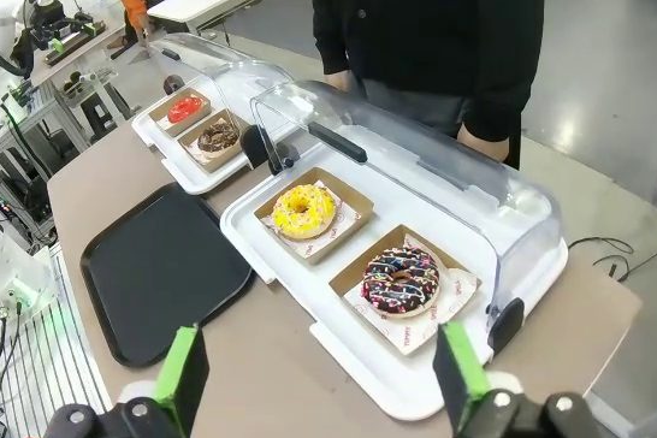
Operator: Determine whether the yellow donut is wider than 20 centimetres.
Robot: no
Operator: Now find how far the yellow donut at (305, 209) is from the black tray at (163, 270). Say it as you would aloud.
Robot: twenty-five centimetres
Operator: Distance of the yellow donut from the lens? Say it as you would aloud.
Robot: sixty-two centimetres
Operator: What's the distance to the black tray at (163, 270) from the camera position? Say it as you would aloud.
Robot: sixty-seven centimetres
